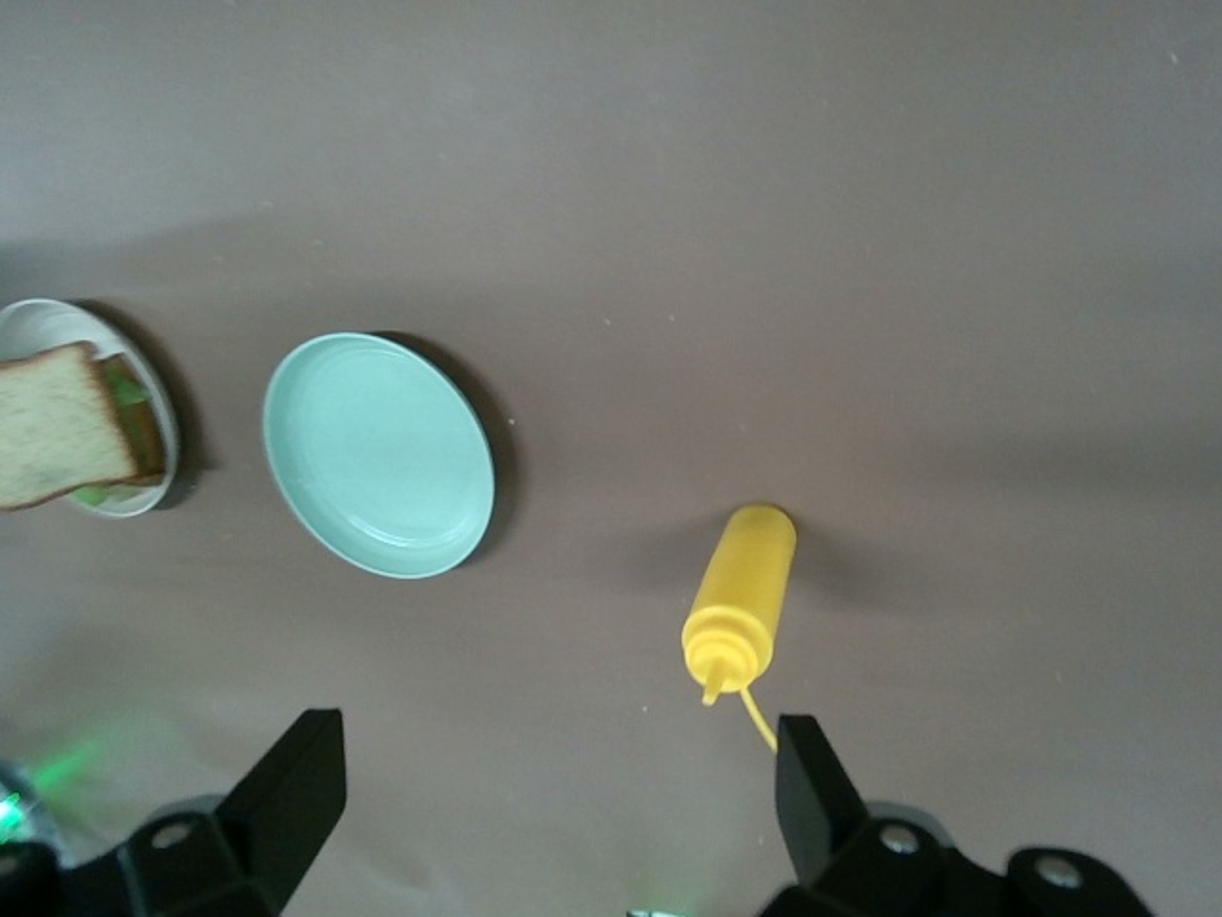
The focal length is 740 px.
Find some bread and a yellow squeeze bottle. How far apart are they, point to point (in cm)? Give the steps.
Bread: pixel (65, 440), depth ≈ 60.9 cm
Yellow squeeze bottle: pixel (736, 610), depth ≈ 38.1 cm
Difference across the image ≈ 52.8 cm
Depth difference = 60.9 − 38.1 = 22.8 cm
Straight-line distance = √(difference across the image² + depth difference²) = √(52.8² + 22.8²) = 57.5 cm
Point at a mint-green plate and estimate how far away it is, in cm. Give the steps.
Location: (379, 459)
Opposite edges: (285, 360), (473, 548)
Apparent size = √((473 − 285)² + (548 − 360)²) = 266 px
Actual size ≈ 19.8 cm
Depth = focal length × actual size / apparent size = 740 × 19.8 / 266 = 55.1 cm
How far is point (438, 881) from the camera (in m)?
0.767
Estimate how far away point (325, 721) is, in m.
0.140
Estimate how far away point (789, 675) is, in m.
0.539
